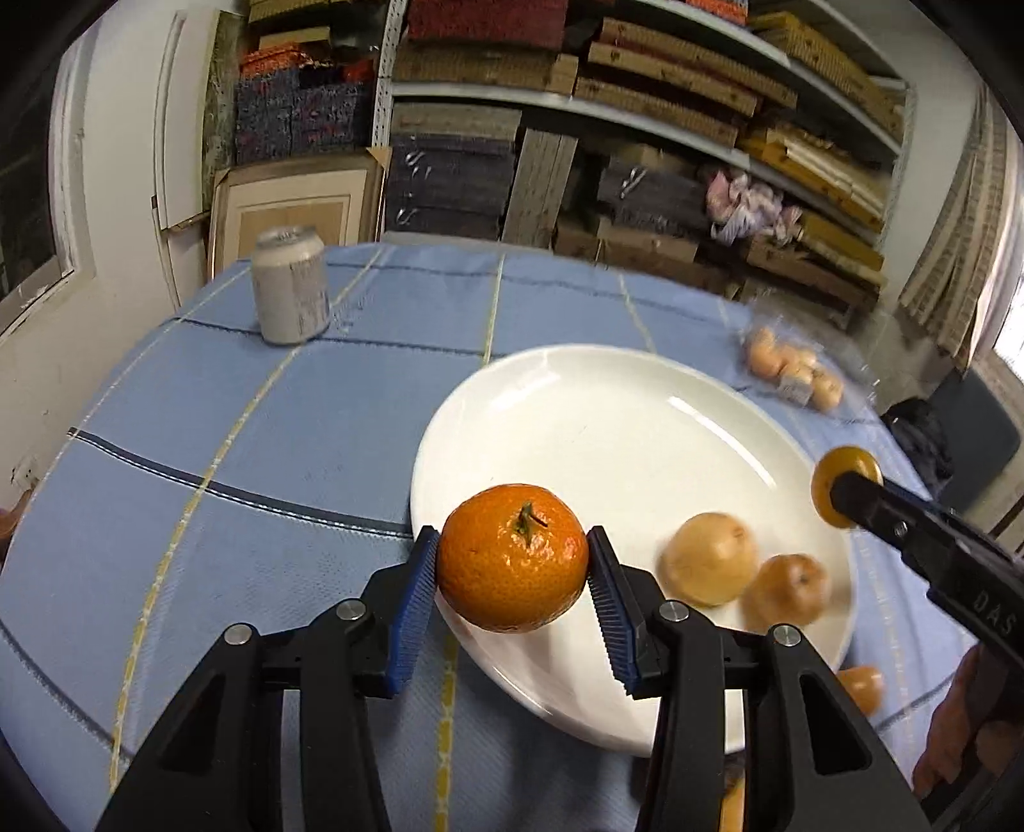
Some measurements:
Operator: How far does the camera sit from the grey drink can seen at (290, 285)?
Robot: 0.252 m, roughly.
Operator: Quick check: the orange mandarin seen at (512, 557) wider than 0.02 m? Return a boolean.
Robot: True
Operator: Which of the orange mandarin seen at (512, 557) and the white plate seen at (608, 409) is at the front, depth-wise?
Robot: Looks like the orange mandarin.
